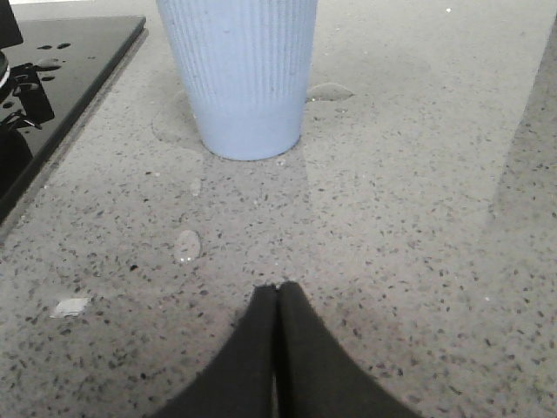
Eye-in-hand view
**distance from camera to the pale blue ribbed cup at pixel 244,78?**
0.188 m

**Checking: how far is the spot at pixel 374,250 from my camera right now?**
0.183 m

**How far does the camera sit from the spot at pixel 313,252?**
0.182 m

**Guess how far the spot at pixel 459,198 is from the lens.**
0.208 m

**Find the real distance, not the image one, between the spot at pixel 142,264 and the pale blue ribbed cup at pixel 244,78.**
0.090 m

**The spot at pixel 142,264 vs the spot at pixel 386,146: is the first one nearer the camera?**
yes

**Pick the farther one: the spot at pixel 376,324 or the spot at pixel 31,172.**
the spot at pixel 31,172

